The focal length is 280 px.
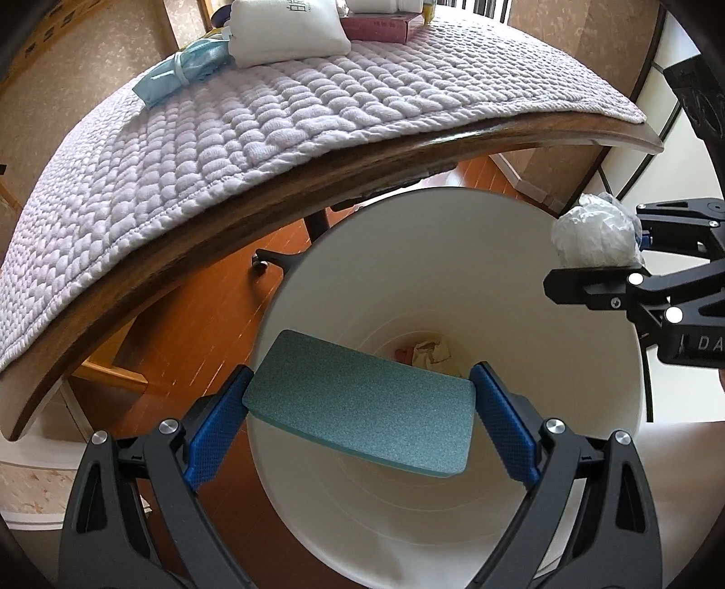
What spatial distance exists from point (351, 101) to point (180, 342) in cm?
139.5

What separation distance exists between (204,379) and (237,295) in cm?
43.2

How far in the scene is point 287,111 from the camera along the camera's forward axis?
8.9 centimetres

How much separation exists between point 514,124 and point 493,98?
16 millimetres

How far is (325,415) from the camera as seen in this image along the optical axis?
90mm

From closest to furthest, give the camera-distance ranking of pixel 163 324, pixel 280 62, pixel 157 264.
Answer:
pixel 157 264, pixel 280 62, pixel 163 324

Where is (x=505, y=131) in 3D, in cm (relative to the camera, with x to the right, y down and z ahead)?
(6.6, -7.4, 9.7)

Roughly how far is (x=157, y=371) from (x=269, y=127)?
4.737ft

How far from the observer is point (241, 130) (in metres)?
0.085

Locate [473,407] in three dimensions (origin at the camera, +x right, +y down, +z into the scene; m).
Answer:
(0.043, 0.041, 0.092)

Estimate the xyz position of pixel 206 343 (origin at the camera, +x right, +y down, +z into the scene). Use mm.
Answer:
(-704, 219, 1146)

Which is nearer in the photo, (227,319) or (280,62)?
(280,62)

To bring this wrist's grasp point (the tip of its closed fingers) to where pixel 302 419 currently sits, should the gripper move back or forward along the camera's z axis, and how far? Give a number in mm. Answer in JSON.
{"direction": "back", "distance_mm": 41}

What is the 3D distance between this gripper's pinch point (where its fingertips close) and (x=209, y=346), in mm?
1235

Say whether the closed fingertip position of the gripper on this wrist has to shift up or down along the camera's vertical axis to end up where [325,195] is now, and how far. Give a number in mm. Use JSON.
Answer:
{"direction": "up", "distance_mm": 71}

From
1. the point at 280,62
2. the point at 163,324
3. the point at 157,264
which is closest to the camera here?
the point at 157,264

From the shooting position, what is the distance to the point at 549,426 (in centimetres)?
6.3

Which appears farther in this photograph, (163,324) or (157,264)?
(163,324)

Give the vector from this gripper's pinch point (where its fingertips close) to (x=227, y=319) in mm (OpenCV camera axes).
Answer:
(-610, 76, 1063)

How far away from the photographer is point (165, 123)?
0.100 metres

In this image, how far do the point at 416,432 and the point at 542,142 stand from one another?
0.493 ft

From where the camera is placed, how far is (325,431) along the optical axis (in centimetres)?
8.7

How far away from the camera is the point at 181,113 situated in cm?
10.3

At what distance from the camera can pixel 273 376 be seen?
3.93 inches

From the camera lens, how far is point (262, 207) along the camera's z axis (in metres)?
0.084

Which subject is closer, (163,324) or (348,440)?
(348,440)

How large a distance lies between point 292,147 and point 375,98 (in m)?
0.042
